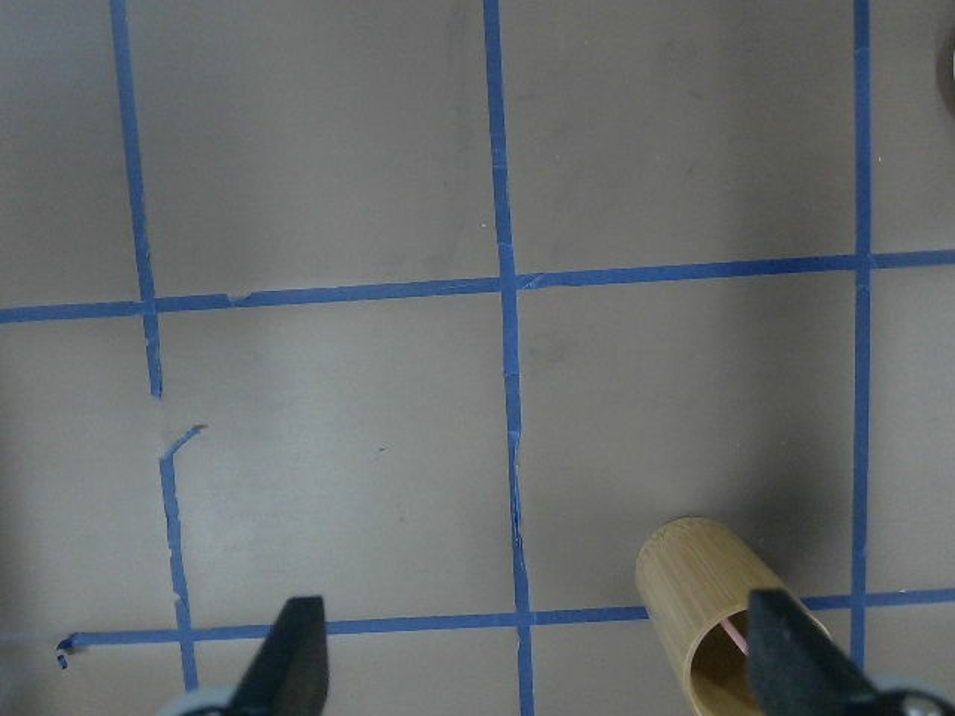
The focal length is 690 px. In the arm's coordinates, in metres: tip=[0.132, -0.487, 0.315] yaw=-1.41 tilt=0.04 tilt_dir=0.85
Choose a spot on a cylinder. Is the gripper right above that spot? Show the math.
Cylinder: at (697, 573)
Where the gripper would land: (511, 413)
Error right in the picture ≈ 0.107 m
Error up in the picture ≈ -0.087 m
Picture right, in the arm's axes = (cos(yaw), sin(yaw)) = (cos(-1.41), sin(-1.41)) = (0.160, -0.987)
Picture up, in the arm's axes = (-sin(yaw), cos(yaw)) = (0.987, 0.160)
Move = error right · picture right + error up · picture up = 0.107 · (0.160, -0.987) + (-0.087) · (0.987, 0.160) = (-0.069, -0.120) m
Target = tip + move = (0.132, -0.487) + (-0.069, -0.120) = (0.063, -0.607) m
Length of the move = √((-0.069)² + (-0.120)²) = 0.138 m
Lined up (within 0.02 m)? 0.138 ≥ 0.02, so no
